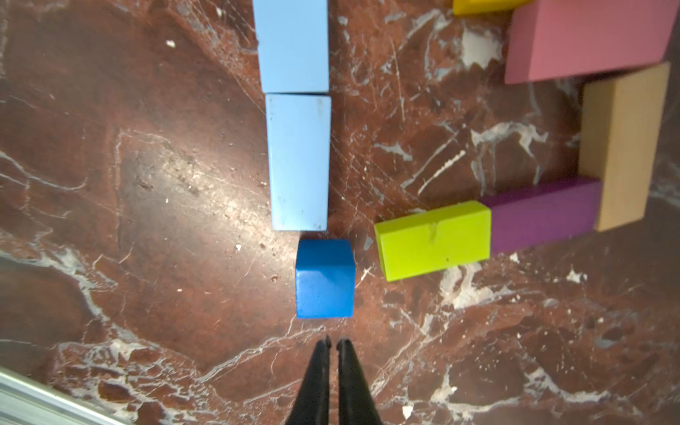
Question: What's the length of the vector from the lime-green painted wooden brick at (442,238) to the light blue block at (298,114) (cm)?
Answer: 9.7 cm

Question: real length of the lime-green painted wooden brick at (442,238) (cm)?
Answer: 6.3 cm

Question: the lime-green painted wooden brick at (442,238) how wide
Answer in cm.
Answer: 3.2 cm

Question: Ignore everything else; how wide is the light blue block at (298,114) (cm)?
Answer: 2.8 cm

